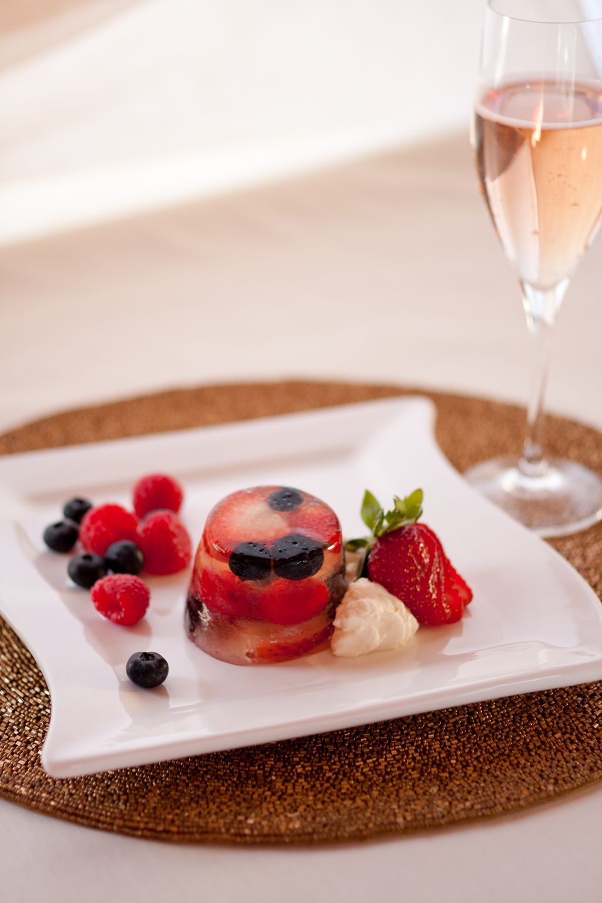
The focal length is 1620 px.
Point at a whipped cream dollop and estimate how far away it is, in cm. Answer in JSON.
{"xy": [370, 621], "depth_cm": 63.9}
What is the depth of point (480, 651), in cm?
64.0
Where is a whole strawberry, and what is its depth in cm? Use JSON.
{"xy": [411, 560], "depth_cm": 65.4}
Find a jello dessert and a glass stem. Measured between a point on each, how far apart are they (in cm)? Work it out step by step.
Jello dessert: pixel (266, 576), depth: about 65.1 cm
Glass stem: pixel (541, 338), depth: about 77.3 cm
Difference across the image: about 16.6 cm
Depth difference = 77.3 - 65.1 = 12.2 cm
Straight-line distance = sqrt(difference across the image^2 + depth difference^2) = sqrt(16.6^2 + 12.2^2) = 20.6 cm
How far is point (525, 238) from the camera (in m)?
0.721
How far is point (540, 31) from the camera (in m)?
0.691
